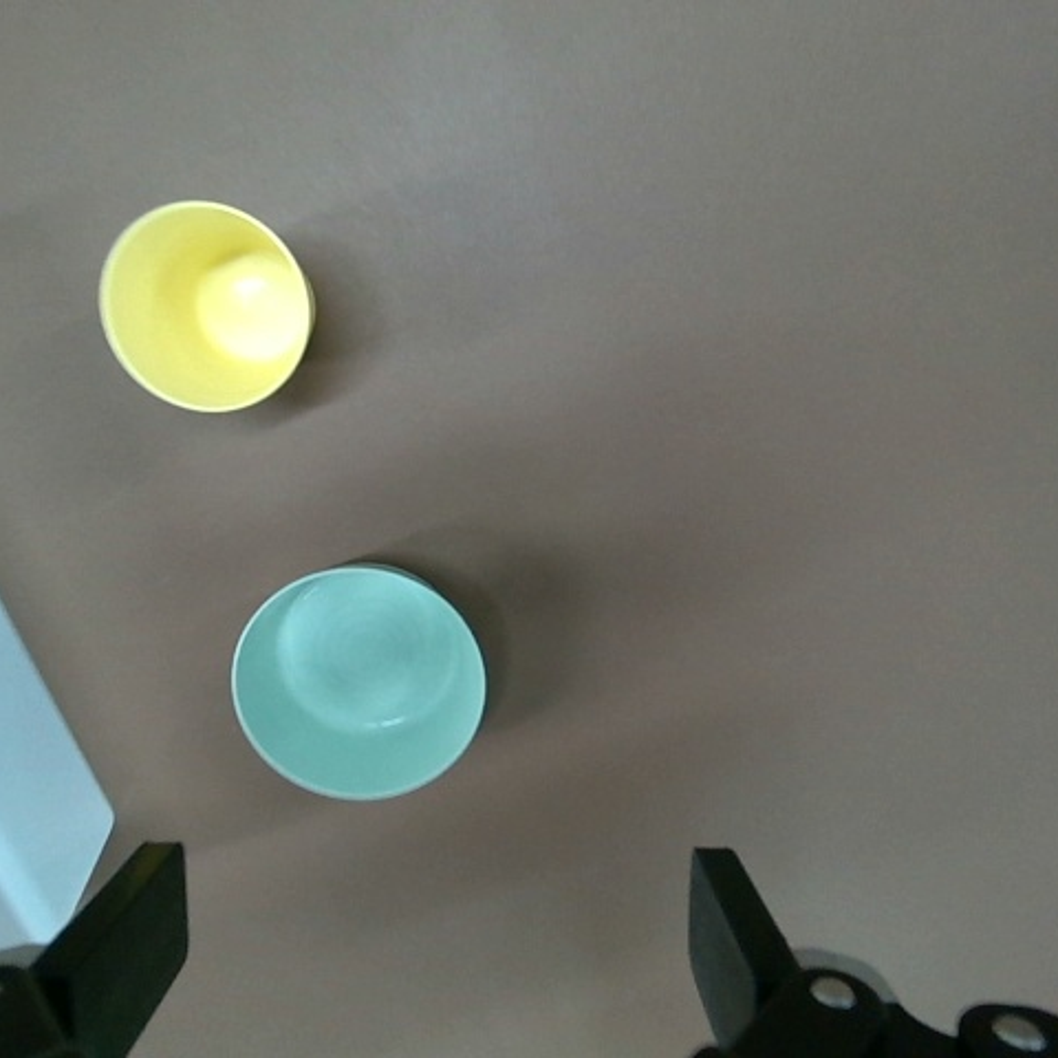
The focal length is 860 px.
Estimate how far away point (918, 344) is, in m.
0.415
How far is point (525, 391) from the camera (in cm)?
41.3
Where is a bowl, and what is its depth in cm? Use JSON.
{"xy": [203, 292], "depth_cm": 38.3}
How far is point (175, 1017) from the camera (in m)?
0.502
